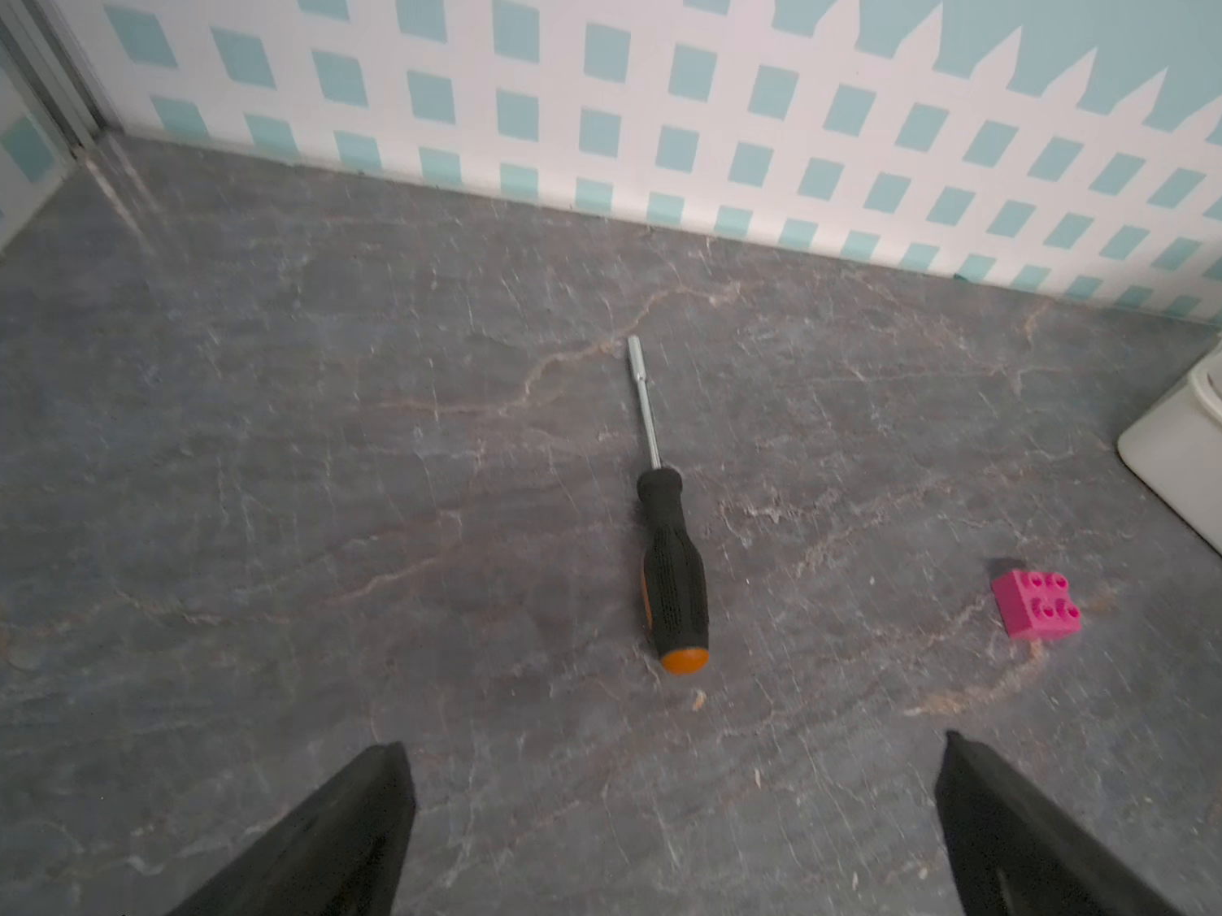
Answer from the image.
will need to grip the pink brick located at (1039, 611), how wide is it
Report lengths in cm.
3.8 centimetres

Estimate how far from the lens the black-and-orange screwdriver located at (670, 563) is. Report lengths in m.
0.256 metres

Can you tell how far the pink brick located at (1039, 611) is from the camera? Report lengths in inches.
11.5 inches

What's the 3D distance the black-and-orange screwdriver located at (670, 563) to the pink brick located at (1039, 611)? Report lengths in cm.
20.4 centimetres

